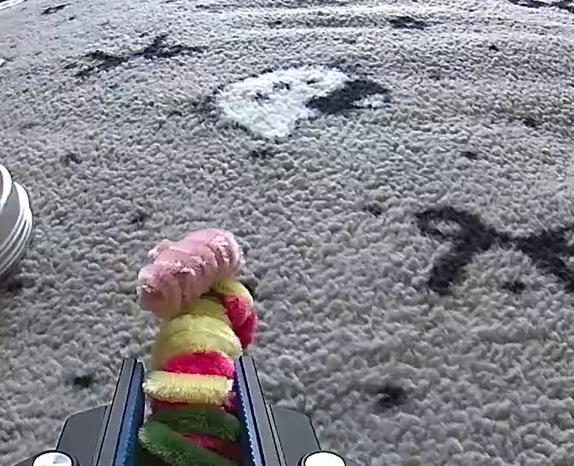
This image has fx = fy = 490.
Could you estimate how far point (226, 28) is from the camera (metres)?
0.340
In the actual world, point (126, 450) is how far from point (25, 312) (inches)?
4.5
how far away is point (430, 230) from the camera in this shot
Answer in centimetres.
18.5
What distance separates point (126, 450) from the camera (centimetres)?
8.1
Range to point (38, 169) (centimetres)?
23.1
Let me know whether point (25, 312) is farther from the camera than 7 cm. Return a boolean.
true
